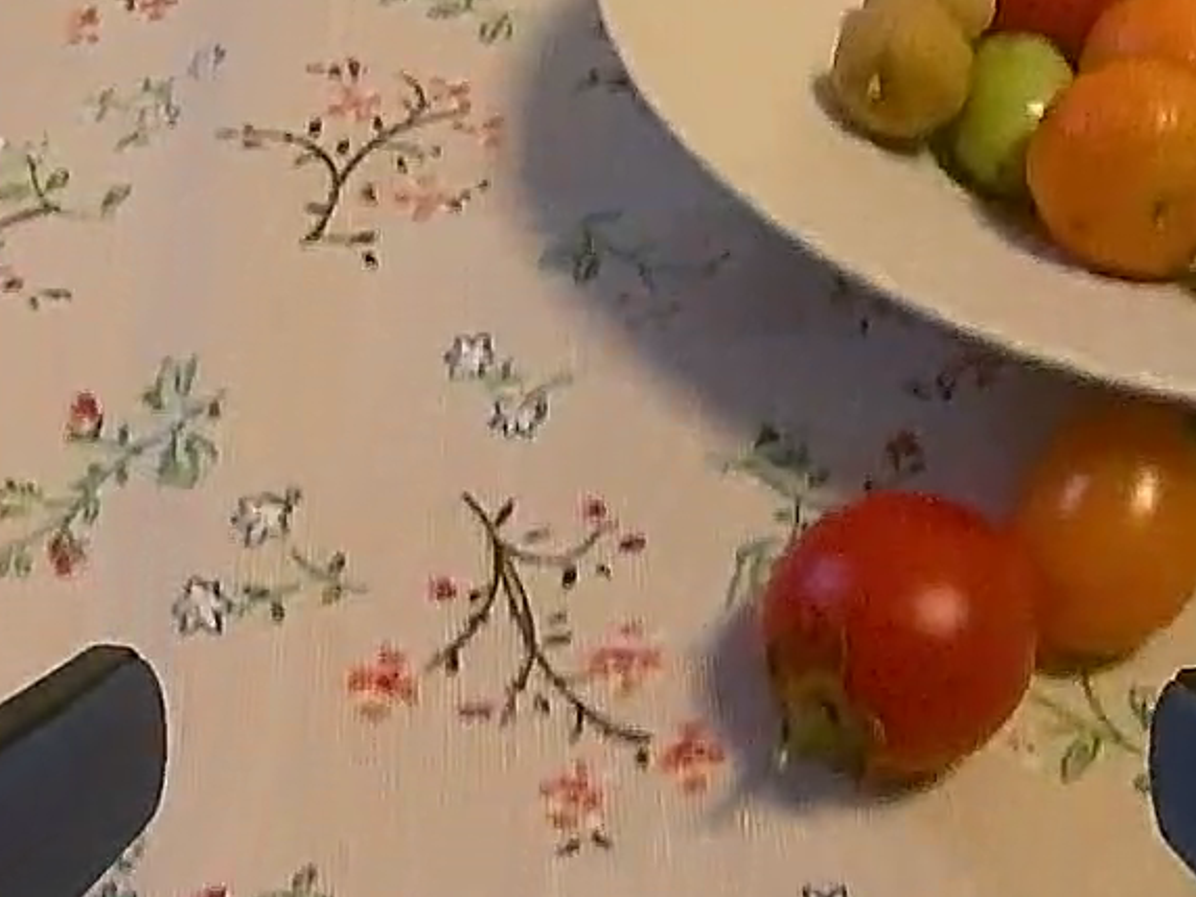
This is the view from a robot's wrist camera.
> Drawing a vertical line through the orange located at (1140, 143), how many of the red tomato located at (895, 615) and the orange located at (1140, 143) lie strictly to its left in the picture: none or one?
one
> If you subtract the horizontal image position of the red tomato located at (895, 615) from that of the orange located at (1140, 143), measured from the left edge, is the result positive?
yes
